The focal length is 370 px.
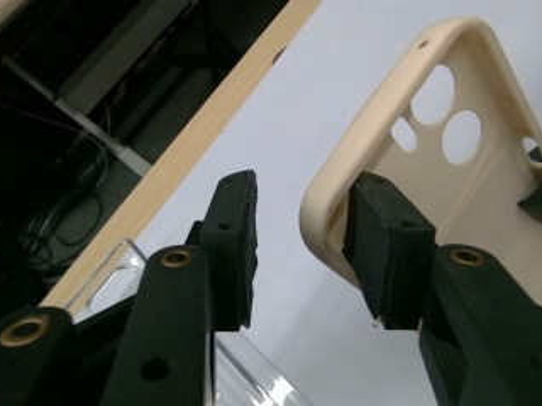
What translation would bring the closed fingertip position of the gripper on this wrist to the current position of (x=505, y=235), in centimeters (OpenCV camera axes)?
(7.8, 1.1, 2.7)

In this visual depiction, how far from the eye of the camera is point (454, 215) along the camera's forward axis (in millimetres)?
122

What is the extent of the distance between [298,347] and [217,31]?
0.82 m

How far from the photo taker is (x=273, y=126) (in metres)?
0.41

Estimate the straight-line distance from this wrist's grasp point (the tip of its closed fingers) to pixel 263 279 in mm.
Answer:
223

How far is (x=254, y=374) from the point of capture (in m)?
0.28

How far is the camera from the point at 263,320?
11.98 inches

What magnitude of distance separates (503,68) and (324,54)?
360 mm

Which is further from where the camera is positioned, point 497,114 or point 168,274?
point 497,114

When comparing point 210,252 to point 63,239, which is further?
point 63,239

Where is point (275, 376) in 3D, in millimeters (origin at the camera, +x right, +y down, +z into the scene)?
(3, 131, 277)

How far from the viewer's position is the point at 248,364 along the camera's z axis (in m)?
0.29

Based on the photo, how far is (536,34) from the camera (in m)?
0.32

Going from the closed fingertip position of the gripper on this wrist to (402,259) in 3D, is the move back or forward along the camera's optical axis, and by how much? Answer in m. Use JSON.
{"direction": "back", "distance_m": 0.039}

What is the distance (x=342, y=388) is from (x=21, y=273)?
1581 mm

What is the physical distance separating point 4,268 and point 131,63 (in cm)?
97.3

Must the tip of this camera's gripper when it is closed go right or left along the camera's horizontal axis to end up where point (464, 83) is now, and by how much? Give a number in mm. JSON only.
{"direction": "right", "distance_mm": 44}

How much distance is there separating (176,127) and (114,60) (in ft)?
1.18

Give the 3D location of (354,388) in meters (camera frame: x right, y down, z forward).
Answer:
(0.057, 0.127, 0.249)

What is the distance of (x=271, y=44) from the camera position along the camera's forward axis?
1.719ft

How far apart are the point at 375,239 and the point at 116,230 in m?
0.46

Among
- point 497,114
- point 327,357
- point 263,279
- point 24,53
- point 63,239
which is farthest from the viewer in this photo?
point 63,239

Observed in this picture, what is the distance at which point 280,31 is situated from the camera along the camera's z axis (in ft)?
1.75

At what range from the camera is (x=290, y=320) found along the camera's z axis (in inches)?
11.56

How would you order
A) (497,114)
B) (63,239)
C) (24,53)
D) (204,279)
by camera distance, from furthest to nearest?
(63,239) > (24,53) > (497,114) > (204,279)

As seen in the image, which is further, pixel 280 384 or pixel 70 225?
pixel 70 225

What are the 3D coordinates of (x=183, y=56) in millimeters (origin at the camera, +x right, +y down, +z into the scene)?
(-249, -420, 1057)
